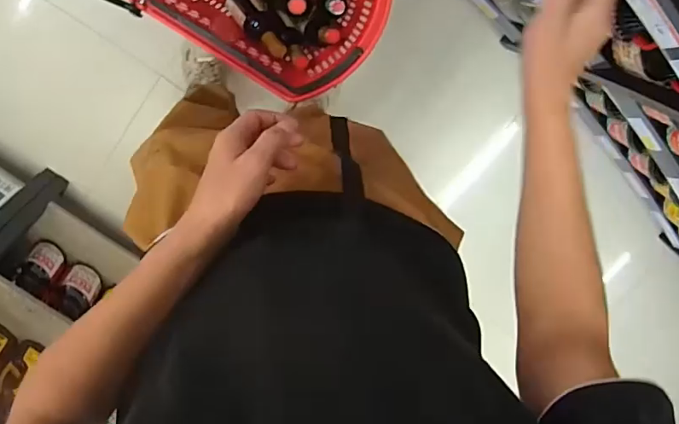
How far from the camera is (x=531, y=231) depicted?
434 millimetres

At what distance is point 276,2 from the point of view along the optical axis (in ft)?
3.441

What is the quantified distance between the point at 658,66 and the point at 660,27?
21.5 cm

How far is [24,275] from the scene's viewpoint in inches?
41.90

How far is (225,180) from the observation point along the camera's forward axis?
43.0cm

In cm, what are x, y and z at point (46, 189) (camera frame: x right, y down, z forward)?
(-72.6, -6.7, 117.3)

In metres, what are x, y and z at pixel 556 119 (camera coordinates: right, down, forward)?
(0.183, -0.079, 0.412)

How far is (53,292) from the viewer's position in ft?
3.621

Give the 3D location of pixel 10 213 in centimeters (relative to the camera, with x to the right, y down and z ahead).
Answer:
(-72.2, -0.8, 100.3)

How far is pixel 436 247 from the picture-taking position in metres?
0.516

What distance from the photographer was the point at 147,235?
1.817 feet

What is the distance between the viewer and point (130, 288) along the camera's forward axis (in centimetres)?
38.0

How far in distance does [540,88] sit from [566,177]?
76 millimetres

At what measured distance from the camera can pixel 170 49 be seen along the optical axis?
1.179 metres
